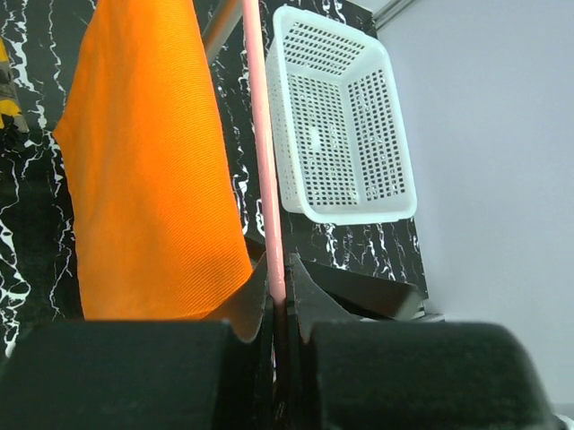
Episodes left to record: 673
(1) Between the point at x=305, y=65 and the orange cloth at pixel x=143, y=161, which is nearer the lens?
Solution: the orange cloth at pixel x=143, y=161
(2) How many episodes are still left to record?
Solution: There are 673 episodes left to record.
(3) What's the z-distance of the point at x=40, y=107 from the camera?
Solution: approx. 42.1 centimetres
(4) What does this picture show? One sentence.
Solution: A wrist-camera view of a black marbled surface with an orange cloth, a white plastic basket and a long pink strip running down to the dark gripper.
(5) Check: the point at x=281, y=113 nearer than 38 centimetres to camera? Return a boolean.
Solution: false
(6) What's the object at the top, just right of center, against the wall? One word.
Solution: Basket
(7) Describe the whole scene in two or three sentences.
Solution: A dark gripper at the bottom of the frame is over a black surface with white marble-like veins. An orange cloth is on the left and a white perforated plastic basket is near the top, with a long thin pink strip running down between them. A plain pale wall fills the right side.
